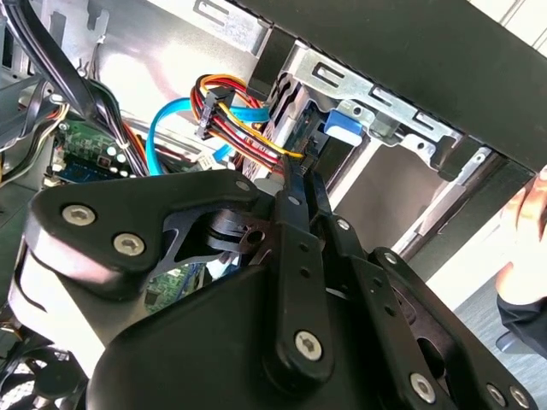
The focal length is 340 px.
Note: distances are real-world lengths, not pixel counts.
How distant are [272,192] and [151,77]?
212 mm

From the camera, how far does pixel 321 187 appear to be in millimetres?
148

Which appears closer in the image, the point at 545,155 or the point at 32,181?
the point at 545,155

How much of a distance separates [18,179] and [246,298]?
350mm

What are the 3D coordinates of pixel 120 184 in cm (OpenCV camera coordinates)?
(-3.9, -0.5, 8.5)

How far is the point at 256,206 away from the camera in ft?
0.388

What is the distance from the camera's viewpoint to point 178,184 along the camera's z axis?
0.318ft

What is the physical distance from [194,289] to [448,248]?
0.254 meters

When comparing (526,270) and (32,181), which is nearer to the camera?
(32,181)

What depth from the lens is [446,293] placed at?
0.446 m

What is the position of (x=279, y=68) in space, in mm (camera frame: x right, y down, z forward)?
(3, -50, 125)

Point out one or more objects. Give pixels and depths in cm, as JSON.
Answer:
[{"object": "red-and-yellow power plug", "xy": [224, 110], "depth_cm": 15.0}]

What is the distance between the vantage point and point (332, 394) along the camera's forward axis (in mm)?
64

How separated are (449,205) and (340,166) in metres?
0.055

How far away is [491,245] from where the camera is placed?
1.317ft

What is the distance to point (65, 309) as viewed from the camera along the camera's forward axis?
0.225 feet

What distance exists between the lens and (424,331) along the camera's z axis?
0.321 ft

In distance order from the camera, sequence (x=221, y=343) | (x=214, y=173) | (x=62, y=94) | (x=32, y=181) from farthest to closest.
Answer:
(x=32, y=181) > (x=62, y=94) > (x=214, y=173) > (x=221, y=343)
